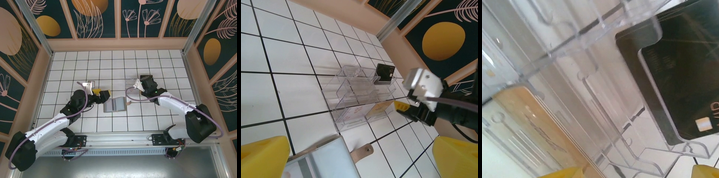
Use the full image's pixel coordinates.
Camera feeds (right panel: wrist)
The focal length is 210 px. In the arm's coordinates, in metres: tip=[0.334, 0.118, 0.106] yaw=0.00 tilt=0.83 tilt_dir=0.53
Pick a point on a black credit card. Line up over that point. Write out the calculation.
Black credit card: pixel (691, 65)
Going straight down, the gripper lands at: (556, 139)
Error right in the image ≈ 0.037 m
Error up in the image ≈ 0.050 m
Image right, in the arm's axes = (cos(yaw), sin(yaw)) = (cos(0.00), sin(0.00)) = (1.000, 0.000)
Image up, in the arm's axes = (-sin(yaw), cos(yaw)) = (0.000, 1.000)
Move = error right · image right + error up · image up = 0.037 · (1.000, 0.000) + 0.050 · (0.000, 1.000) = (0.037, 0.050) m
Goal = tip + move = (0.334, 0.118) + (0.037, 0.050) = (0.371, 0.168) m
Distance to move = √(0.037² + 0.050²) = 0.062 m
Lined up already (within 0.02 m)? 0.062 ≥ 0.02, so no
